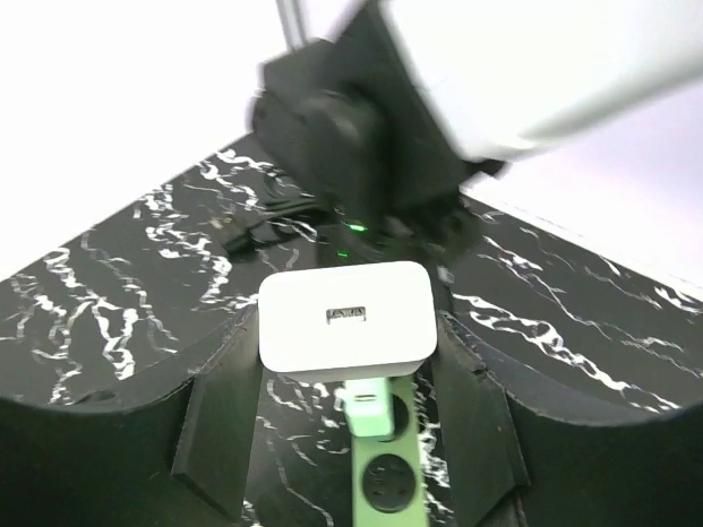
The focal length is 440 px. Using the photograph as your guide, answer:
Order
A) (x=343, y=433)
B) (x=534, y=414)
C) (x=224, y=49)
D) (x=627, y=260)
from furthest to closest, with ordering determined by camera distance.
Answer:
(x=224, y=49) → (x=627, y=260) → (x=343, y=433) → (x=534, y=414)

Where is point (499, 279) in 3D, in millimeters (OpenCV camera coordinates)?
(142, 16, 420)

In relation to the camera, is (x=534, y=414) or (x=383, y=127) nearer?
(x=534, y=414)

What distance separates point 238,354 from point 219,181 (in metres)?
0.532

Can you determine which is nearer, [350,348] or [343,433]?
[350,348]

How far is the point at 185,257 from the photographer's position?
19.96 inches

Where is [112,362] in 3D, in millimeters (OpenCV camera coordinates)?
(-230, 95, 423)

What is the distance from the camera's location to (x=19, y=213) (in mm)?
511

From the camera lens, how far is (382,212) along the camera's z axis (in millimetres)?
164

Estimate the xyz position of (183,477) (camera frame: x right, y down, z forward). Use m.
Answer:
(-0.028, 0.036, 0.073)

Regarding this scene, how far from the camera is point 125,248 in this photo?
0.533m

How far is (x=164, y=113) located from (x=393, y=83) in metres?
0.538

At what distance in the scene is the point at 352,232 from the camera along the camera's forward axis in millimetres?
209

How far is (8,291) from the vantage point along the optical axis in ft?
1.680

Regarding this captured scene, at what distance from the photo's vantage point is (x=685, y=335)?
13.94 inches

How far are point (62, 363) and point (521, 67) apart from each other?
1.590 ft

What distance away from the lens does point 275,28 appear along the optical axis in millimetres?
625

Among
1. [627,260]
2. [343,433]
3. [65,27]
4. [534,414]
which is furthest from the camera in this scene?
[65,27]

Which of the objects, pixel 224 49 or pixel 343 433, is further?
pixel 224 49

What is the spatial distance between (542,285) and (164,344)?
36.5 cm

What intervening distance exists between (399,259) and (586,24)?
133mm

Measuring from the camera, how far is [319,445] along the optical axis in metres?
0.340

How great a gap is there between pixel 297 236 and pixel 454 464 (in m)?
0.410
